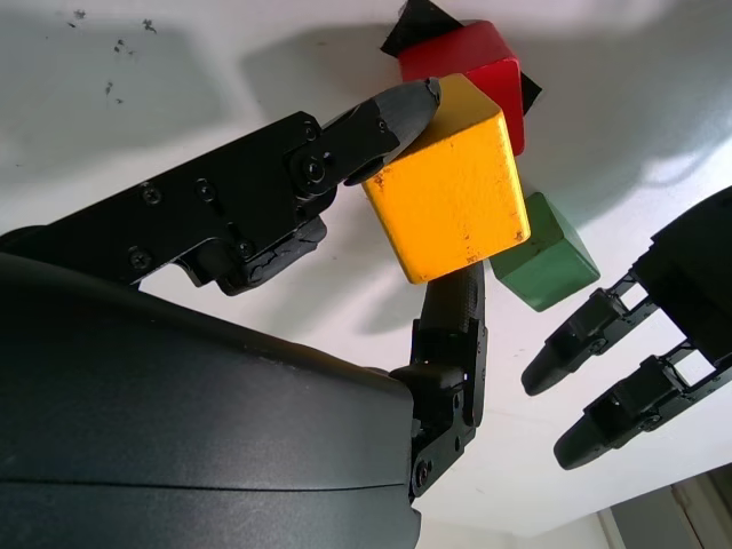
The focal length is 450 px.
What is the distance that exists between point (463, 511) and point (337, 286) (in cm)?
44.0

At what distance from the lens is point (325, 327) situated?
13.84 inches

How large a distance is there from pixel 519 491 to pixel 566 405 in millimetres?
195

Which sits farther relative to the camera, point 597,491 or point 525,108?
point 597,491

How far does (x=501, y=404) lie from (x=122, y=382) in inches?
16.40

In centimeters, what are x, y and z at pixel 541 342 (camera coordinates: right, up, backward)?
(13.6, -5.5, -36.8)

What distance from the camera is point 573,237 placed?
26.6cm

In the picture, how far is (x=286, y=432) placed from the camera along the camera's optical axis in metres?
0.069

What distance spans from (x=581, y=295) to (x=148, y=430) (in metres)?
0.336

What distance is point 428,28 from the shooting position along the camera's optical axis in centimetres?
20.8

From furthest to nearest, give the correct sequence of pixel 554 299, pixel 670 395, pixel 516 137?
pixel 554 299 → pixel 670 395 → pixel 516 137

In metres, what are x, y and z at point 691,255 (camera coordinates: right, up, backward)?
(0.157, 0.010, -0.221)

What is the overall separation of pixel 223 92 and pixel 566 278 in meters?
0.215

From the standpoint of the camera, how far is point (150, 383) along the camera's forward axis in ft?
0.179

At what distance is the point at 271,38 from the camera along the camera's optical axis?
0.210m

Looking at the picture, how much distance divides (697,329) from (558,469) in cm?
36.6

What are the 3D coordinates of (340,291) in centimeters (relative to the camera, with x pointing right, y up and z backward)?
(-2.6, -1.1, -32.7)

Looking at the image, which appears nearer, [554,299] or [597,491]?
[554,299]

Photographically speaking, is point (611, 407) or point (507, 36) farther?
point (611, 407)

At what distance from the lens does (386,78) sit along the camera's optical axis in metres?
0.224

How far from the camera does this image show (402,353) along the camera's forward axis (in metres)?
0.379

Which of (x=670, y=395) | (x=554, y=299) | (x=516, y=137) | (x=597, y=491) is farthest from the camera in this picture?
(x=597, y=491)

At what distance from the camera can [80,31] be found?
8.11 inches
